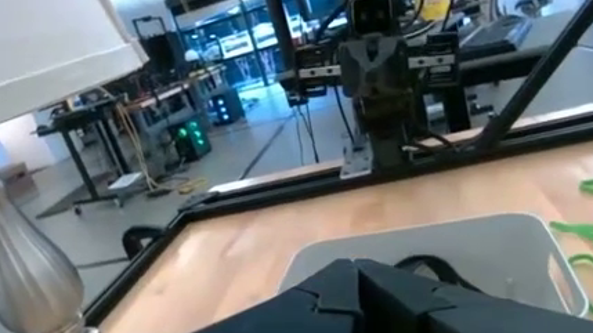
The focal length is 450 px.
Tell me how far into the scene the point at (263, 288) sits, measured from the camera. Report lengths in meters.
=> about 0.506 meters
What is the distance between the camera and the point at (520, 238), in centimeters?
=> about 33.4 centimeters
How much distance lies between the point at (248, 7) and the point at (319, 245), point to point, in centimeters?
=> about 472.4 centimeters
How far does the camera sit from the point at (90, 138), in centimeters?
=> about 460.5 centimeters
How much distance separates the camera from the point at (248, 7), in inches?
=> about 187.4 inches
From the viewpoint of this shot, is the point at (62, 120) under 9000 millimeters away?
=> yes
